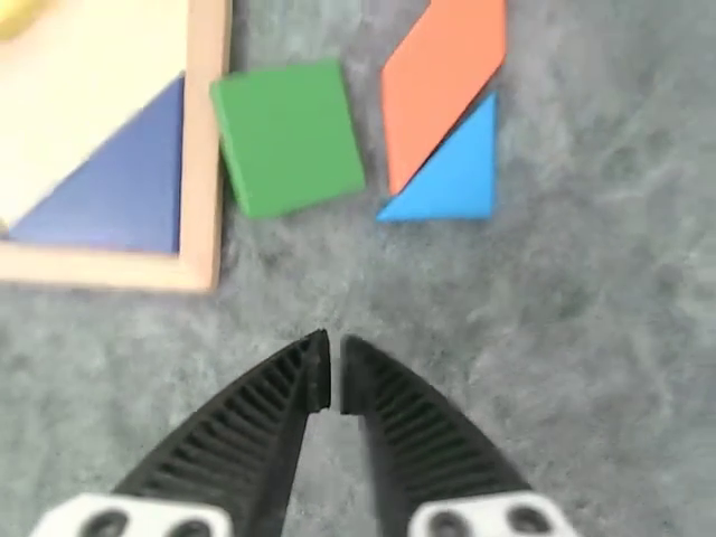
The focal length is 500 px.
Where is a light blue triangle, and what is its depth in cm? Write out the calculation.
Location: (453, 168)
Edge pixels: (434, 153), (493, 207)
Span in pixels = sqrt((493 - 434)^2 + (207 - 153)^2) = 80 px
Physical span: about 2.4 cm
Distance from the camera = focal length * physical span / span in pixels = 500 * 2.4 / 80 = 15.0 cm
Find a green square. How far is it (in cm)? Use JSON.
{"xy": [288, 138], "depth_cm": 13.6}
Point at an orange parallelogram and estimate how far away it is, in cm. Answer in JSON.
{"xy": [441, 91], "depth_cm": 14.2}
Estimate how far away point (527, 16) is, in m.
0.150
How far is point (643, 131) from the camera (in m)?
0.158
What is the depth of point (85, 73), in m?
0.140
